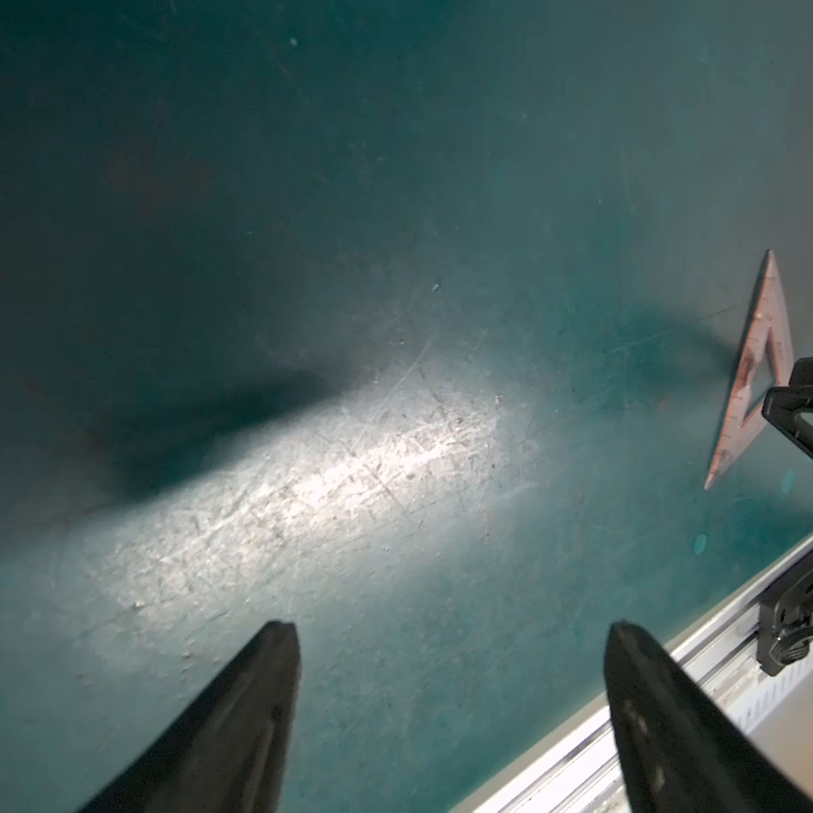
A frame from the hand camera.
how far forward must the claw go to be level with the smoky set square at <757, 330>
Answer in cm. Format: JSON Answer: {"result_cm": 16.7}
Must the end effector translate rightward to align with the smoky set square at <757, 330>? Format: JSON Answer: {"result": true}
